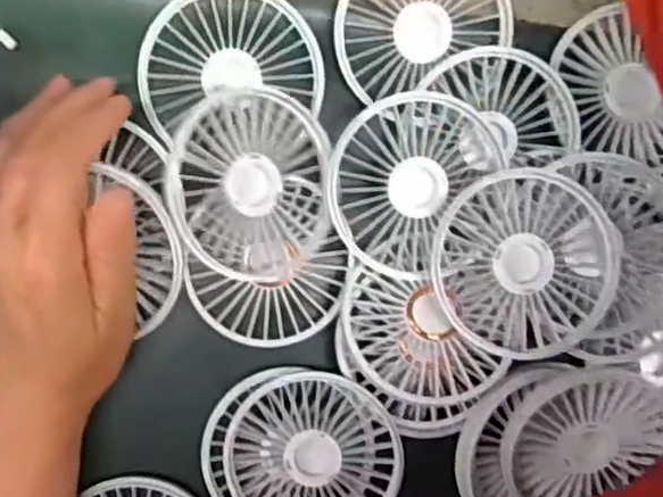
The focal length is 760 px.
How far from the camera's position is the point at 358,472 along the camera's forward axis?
1.283 feet

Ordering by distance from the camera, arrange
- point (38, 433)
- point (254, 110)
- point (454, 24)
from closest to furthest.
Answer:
point (38, 433) < point (254, 110) < point (454, 24)

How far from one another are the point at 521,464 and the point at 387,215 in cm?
14.9

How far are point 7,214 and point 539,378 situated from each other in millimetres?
269

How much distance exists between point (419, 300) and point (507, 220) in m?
0.058

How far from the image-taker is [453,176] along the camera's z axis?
0.393m

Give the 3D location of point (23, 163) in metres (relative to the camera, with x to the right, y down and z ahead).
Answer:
(-0.126, -0.035, 0.304)

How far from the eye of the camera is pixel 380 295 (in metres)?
0.387

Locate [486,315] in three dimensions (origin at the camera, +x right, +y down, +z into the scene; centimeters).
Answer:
(7.5, 3.3, 37.2)

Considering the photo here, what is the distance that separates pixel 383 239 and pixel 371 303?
0.034m

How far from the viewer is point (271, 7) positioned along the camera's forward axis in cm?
37.9

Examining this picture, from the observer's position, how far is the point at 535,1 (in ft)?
1.343

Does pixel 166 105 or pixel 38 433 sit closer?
pixel 38 433

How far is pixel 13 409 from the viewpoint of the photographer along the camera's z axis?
1.032 feet

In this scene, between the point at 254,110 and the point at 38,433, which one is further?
the point at 254,110

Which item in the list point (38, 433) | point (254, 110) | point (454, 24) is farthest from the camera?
point (454, 24)

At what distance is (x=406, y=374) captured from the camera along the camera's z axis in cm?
37.6

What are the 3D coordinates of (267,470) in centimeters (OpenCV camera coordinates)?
(-3.4, 11.7, 39.1)

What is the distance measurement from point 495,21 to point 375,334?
0.171 metres

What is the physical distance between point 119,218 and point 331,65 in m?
0.143

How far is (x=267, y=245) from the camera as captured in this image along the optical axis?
1.202ft

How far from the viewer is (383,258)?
381mm
